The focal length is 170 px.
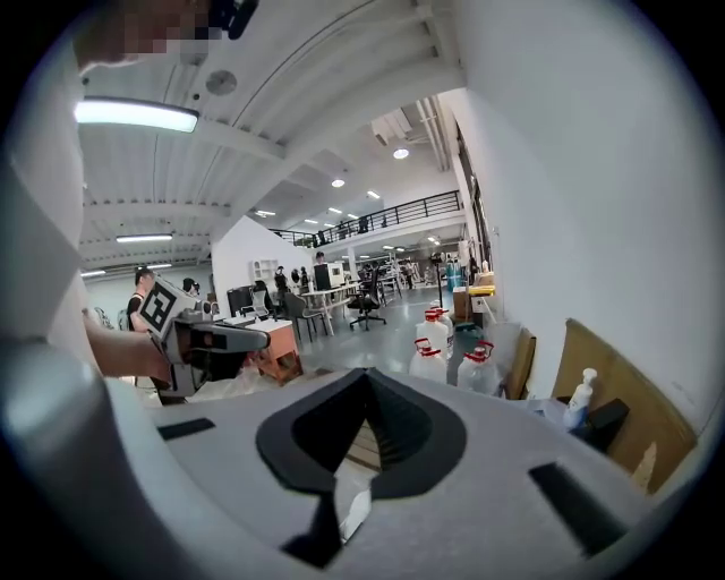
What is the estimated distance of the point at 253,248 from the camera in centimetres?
461.4

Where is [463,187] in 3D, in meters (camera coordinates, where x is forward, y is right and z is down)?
(4.370, 3.050, -2.940)

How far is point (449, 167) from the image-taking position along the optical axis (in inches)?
193.38

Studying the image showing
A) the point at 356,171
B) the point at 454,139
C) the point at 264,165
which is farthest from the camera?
the point at 356,171

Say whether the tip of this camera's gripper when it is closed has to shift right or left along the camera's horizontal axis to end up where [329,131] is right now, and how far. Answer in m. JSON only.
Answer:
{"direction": "left", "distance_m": 0.324}

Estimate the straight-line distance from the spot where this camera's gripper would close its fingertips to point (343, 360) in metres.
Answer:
2.03

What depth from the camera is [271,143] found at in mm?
1409

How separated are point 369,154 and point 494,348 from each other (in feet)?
20.12

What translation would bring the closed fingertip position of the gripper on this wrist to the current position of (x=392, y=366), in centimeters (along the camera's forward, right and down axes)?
(153.2, 29.9, 80.6)

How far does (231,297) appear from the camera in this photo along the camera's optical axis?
3.49 m

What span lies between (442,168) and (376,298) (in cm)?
534.9

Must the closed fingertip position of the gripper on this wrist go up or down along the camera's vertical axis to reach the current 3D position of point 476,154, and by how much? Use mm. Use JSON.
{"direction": "up", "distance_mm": 1518}

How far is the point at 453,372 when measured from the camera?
134.8 cm

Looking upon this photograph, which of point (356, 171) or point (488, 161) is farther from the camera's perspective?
point (356, 171)

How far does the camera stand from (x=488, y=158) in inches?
42.71

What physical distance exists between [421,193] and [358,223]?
2.77m

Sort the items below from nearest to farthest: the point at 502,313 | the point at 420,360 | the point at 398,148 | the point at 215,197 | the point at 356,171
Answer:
the point at 420,360, the point at 502,313, the point at 215,197, the point at 398,148, the point at 356,171

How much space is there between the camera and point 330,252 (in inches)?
275.93

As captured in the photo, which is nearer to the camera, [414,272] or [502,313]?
[502,313]

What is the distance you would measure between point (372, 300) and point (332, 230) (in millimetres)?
5125

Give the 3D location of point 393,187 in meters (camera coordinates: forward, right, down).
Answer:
(5.851, 1.104, -3.606)

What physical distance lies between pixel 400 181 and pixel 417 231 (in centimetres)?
196.9

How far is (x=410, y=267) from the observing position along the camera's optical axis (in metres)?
5.86

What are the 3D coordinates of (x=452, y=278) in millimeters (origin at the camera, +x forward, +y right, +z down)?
(4840, 2690, -160)

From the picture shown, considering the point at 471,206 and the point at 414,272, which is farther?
the point at 414,272

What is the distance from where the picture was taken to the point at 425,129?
3.83m

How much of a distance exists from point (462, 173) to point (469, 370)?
572.0 centimetres
